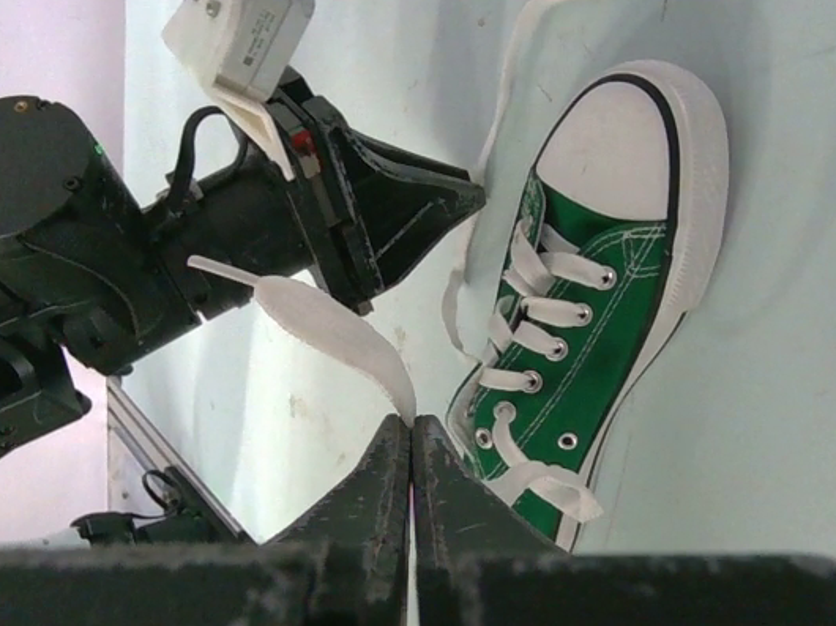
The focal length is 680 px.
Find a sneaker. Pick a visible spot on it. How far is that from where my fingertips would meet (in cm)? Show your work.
Where the fingertips would meet: at (410, 425), depth ≈ 14.9 cm
Sneaker: at (619, 219), depth ≈ 26.1 cm
Ahead = object depth − fingertip depth = 26.1 − 14.9 = 11.2 cm
Right of the fingertips ≈ 8.0 cm
Down from the fingertips ≈ -6.5 cm
Straight-line distance = √(ahead² + right² + down²) = √(11.2² + 8.0² + (-6.5)²) = 15.2 cm
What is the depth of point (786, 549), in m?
0.27
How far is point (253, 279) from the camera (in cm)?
27.8
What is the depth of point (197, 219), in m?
0.28
